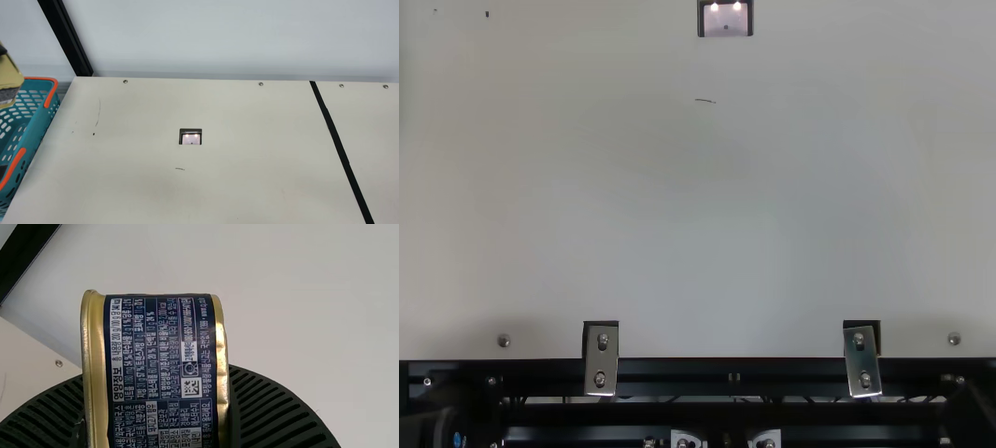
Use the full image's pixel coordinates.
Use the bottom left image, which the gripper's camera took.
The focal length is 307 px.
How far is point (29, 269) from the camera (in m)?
0.488
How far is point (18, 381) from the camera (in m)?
0.457
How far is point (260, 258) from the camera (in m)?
0.497
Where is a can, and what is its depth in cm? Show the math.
Pixel: (165, 418)
Edges: (87, 420), (227, 411)
Size in pixels = √((227 - 87)² + (420 - 411)²) = 140 px
True size ≈ 4.6 cm
Depth = focal length × true size / size in pixels = 307 × 4.6 / 140 = 10.1 cm
